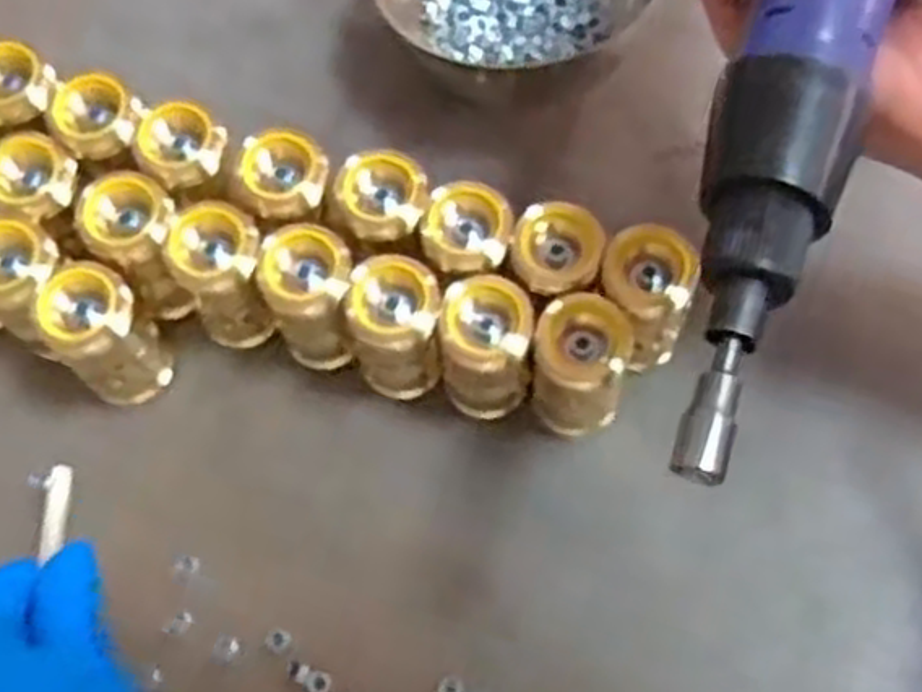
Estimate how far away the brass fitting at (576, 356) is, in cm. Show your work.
Edge pixels: (581, 292), (581, 436)
Physical size ≈ 5.0 cm
Size in the image = 436 - 292 = 144 px
Focal length ≈ 1120 px
Depth = focal length × physical size / size in the image = 1120 × 5.0 / 144 = 38.9 cm
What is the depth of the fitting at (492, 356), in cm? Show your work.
Edge pixels: (486, 274), (486, 420)
Physical size ≈ 5.0 cm
Size in the image = 420 - 274 = 146 px
Depth = focal length × physical size / size in the image = 1120 × 5.0 / 146 = 38.4 cm
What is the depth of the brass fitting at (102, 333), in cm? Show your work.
Edge pixels: (55, 271), (146, 401)
Physical size ≈ 5.5 cm
Size in the image = √((146 - 55)² + (401 - 271)²) = 159 px
Depth = focal length × physical size / size in the image = 1120 × 5.5 / 159 = 38.7 cm
